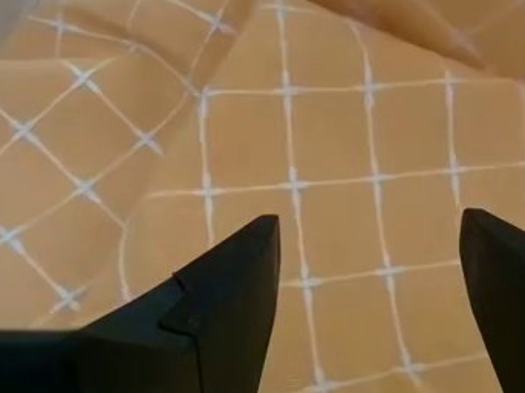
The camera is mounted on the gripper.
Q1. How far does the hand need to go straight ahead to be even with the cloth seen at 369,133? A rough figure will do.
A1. 0.12 m

